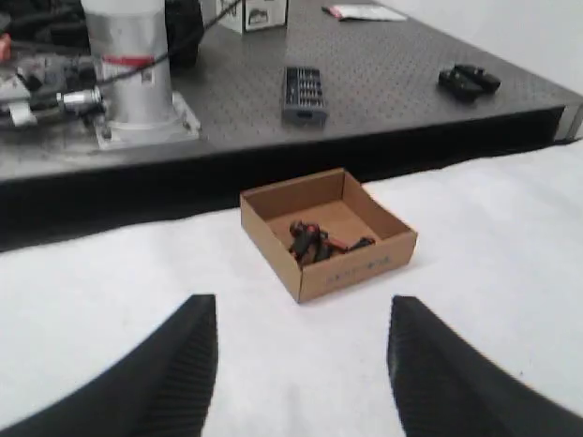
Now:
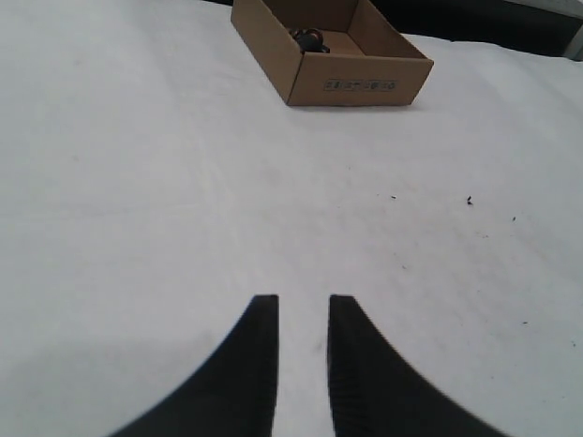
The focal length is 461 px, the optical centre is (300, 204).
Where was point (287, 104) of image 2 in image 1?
[297, 302]
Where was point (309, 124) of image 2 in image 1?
[320, 319]
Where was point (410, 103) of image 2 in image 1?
[407, 262]
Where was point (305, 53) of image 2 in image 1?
[303, 270]
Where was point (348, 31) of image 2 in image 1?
[342, 198]
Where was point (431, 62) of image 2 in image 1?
[415, 233]
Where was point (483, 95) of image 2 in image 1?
[476, 227]
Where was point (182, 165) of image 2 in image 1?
[217, 407]
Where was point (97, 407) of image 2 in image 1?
out of view
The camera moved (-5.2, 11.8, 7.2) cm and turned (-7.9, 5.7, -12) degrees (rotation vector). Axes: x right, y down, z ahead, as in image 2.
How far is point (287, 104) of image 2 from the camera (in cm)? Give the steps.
Same point in image 1: (297, 302)
Lens distortion: small
Without the rotation = (297, 302) rotated by (7.9, -5.7, 12) degrees = (238, 230)
Shift in y = 230 − 104 = 126 px
Pixels from centre = 230 − 204 = 26 px
Depth = (focal length × move down − pixels from centre × move ahead) ÷ shift = (461 × 11.8 − 26 × 7.2) ÷ 126 = (5439.8 − 187.2) ÷ 126 = 5252.6 ÷ 126 = 41.7 cm
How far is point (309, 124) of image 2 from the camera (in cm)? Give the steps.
Same point in image 1: (320, 319)
Lens distortion: small
Without the rotation = (320, 319) rotated by (7.9, -5.7, 12) degrees = (257, 251)
Shift in y = 251 − 124 = 127 px
Pixels from centre = 251 − 204 = 47 px
Depth = (focal length × move down − pixels from centre × move ahead) ÷ shift = (461 × 11.8 − 47 × 7.2) ÷ 127 = (5439.8 − 338.4) ÷ 127 = 5101.4 ÷ 127 = 40.2 cm
